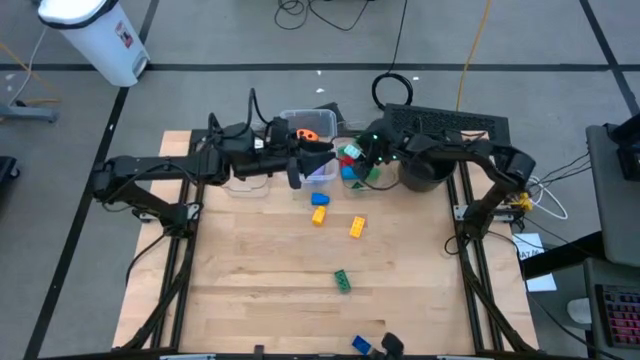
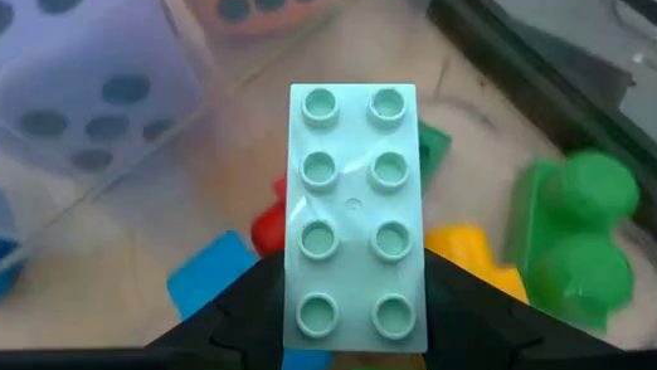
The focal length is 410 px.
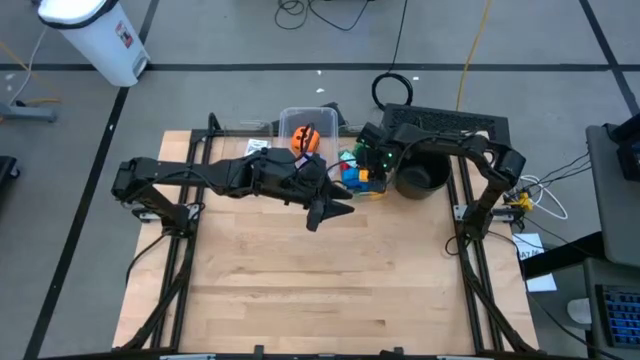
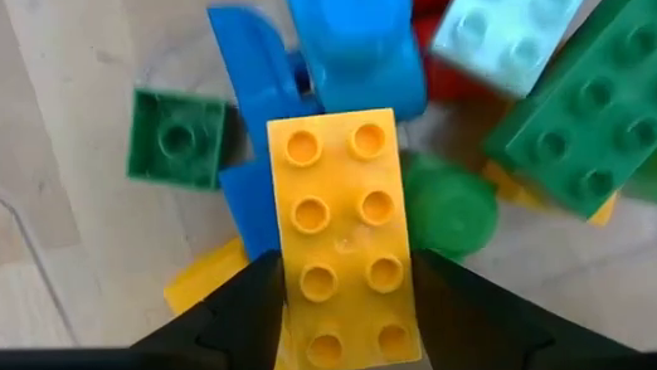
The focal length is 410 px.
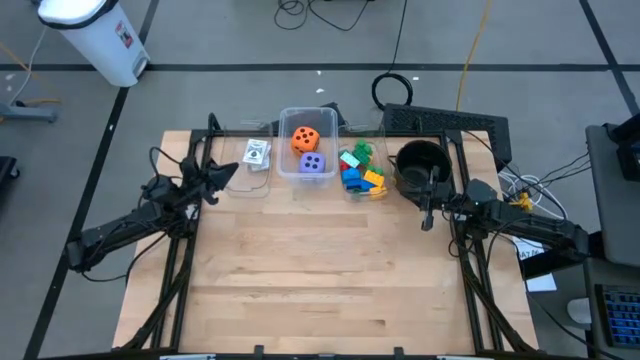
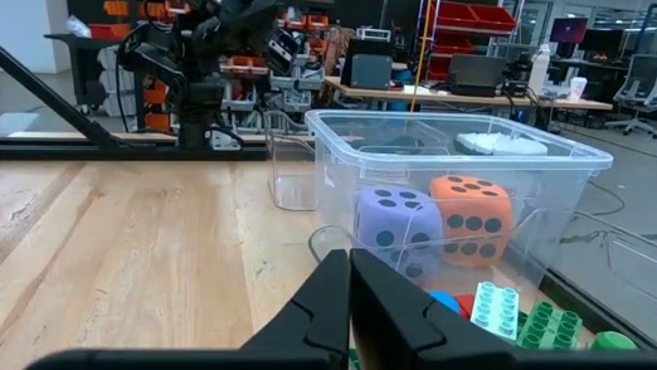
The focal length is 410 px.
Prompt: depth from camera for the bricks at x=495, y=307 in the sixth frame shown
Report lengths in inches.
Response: 13

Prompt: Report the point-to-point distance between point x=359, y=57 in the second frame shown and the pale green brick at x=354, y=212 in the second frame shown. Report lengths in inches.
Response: 6

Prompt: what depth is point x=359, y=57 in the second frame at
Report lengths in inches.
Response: 9

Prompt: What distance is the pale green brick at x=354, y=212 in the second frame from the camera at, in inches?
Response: 4

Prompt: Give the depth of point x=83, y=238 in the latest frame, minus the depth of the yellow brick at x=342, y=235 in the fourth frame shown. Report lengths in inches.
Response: 13

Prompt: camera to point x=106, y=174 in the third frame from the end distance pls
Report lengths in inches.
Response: 7

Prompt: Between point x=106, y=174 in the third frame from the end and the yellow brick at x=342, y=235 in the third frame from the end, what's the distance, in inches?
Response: 5

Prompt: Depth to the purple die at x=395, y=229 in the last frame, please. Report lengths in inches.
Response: 14

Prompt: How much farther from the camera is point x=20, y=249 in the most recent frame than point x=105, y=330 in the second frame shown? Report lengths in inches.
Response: 9

